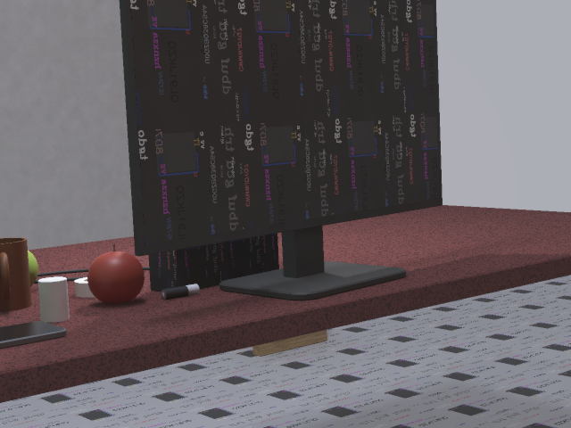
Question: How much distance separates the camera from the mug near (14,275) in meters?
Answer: 1.28 metres

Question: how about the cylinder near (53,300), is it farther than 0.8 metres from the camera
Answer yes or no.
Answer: yes

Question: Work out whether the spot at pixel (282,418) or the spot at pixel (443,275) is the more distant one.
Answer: the spot at pixel (282,418)

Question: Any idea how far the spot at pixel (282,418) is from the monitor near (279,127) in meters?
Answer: 1.64 metres

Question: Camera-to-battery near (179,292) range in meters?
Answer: 1.31 metres

